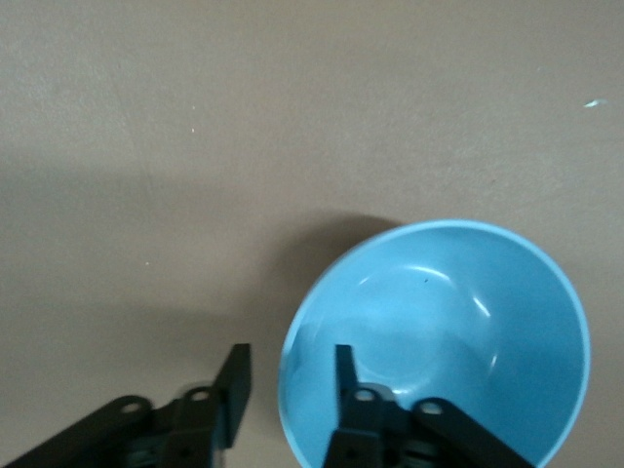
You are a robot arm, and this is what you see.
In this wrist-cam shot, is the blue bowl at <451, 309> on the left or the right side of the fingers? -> Pretty sure it's right.
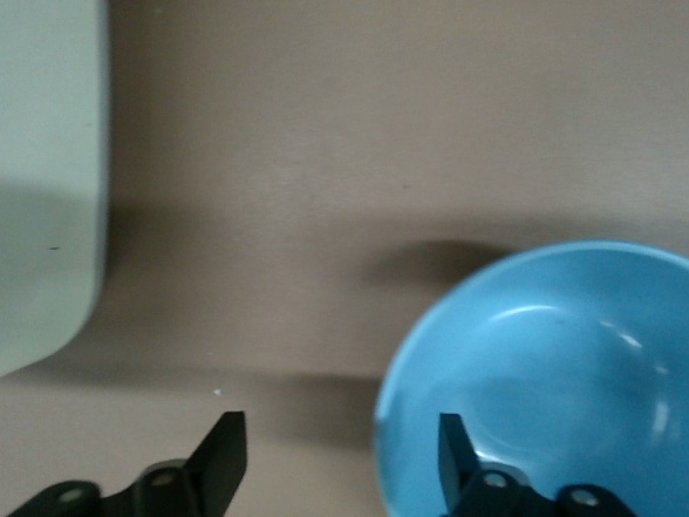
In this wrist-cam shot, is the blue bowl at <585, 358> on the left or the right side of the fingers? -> Pretty sure it's right.
